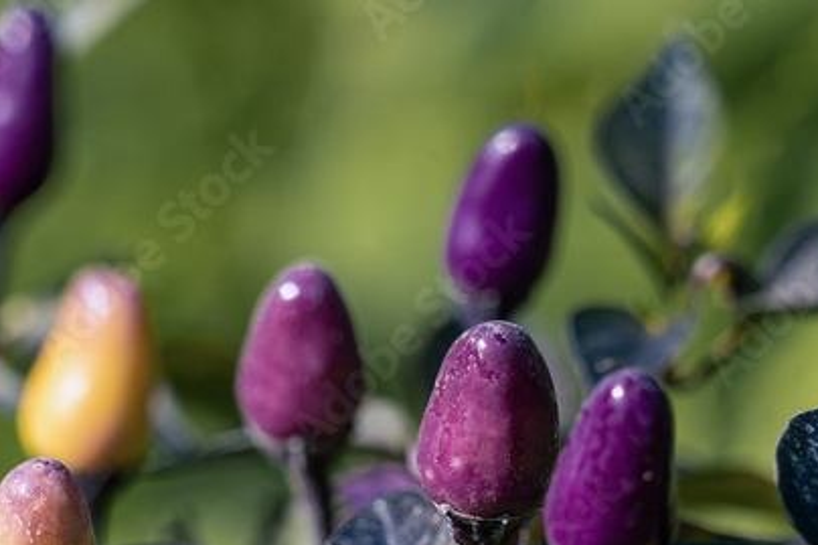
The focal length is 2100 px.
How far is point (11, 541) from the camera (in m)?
0.19
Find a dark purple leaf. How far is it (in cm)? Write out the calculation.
Pixel: (663, 134)
Endpoints: (650, 217), (681, 41)
Span in pixels = √((681 - 650)² + (217 - 41)²) = 179 px
Real span ≈ 2.2 cm
Distance from the camera = focal length × real span / span in pixels = 2100 × 2.2 / 179 = 25.8 cm
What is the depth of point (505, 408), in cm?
18.2
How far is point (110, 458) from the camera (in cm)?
23.3
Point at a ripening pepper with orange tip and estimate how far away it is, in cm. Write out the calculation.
Pixel: (92, 377)
Endpoints: (75, 473), (112, 270)
Span in pixels = √((112 - 75)² + (473 - 270)²) = 206 px
Real span ≈ 2.3 cm
Distance from the camera = focal length × real span / span in pixels = 2100 × 2.3 / 206 = 23.4 cm
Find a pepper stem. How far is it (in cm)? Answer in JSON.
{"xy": [320, 515], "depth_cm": 22.6}
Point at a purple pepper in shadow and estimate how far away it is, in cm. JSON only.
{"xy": [614, 481], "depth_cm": 16.9}
